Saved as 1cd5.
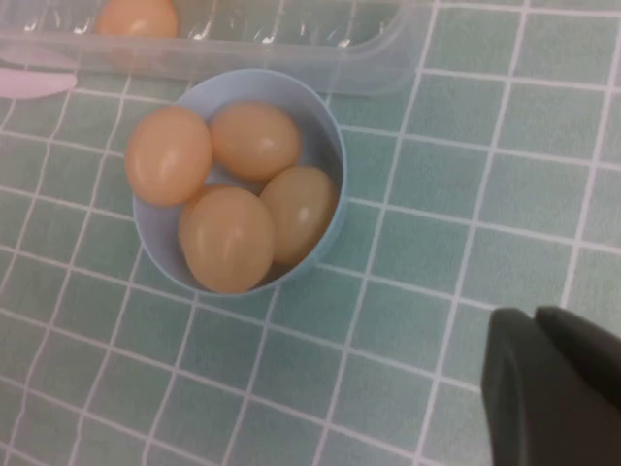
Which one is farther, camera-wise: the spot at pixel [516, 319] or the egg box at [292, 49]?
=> The egg box at [292, 49] is more distant.
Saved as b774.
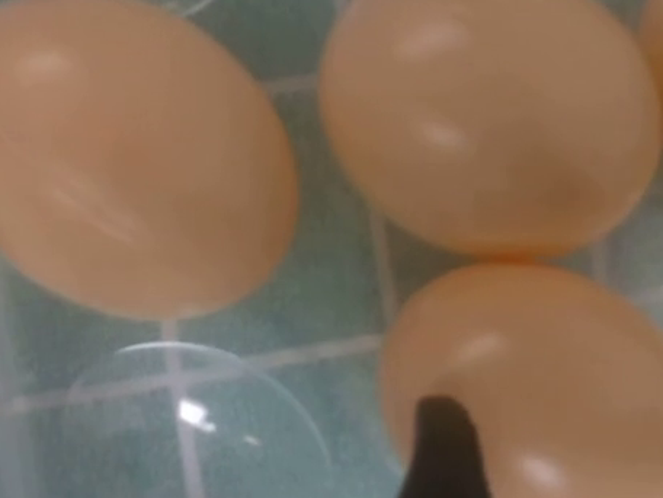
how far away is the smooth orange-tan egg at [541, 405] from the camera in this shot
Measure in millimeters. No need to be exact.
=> 128 millimetres.
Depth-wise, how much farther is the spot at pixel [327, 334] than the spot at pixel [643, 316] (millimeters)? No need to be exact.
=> The spot at pixel [327, 334] is farther by 23 millimetres.
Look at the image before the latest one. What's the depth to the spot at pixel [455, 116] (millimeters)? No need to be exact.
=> Around 315 millimetres.
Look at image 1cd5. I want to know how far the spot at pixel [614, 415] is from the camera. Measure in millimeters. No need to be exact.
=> Close to 79 millimetres.
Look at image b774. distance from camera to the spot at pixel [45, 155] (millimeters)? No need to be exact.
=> That's 121 millimetres.
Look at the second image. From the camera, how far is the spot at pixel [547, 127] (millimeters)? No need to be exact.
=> I'd say 131 millimetres.
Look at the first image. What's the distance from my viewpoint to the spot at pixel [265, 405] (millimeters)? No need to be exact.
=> Looks like 317 millimetres.
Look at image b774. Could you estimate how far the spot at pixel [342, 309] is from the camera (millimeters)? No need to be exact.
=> 164 millimetres.
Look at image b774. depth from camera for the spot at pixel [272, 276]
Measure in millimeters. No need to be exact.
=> Close to 163 millimetres.
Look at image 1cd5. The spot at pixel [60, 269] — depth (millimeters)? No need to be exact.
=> Somewhere near 385 millimetres.
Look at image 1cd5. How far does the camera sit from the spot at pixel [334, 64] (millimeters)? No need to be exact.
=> The spot at pixel [334, 64] sits about 289 millimetres away.
